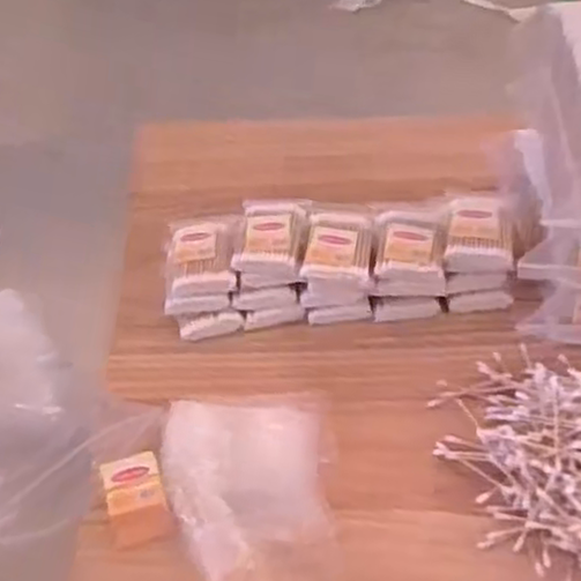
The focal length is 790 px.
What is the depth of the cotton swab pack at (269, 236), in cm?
72.9
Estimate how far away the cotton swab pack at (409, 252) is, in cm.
71.0
